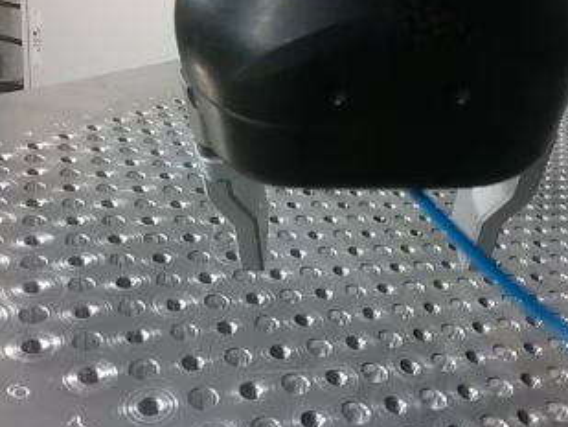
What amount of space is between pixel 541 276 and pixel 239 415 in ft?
0.565

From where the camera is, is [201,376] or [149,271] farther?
[149,271]

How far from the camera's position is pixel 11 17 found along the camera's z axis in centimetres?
184.7

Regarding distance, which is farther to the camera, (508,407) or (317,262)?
(317,262)

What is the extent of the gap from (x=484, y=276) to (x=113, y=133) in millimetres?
205

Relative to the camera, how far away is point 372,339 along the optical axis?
0.637ft

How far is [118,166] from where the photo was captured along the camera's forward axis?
0.907 ft

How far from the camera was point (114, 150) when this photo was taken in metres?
0.293

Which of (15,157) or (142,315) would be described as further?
(15,157)

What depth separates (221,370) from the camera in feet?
0.553

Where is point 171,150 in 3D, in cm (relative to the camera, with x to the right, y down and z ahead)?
(-6.0, -3.4, 30.7)

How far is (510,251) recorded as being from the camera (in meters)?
0.276

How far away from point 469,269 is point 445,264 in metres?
0.011

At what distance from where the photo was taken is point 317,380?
0.565ft

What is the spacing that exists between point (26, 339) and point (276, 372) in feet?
0.240

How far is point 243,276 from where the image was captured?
0.216 meters

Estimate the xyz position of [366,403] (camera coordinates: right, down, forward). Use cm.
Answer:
(2.5, 5.8, 16.7)

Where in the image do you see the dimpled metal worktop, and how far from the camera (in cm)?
[65, 297], 18.6 cm
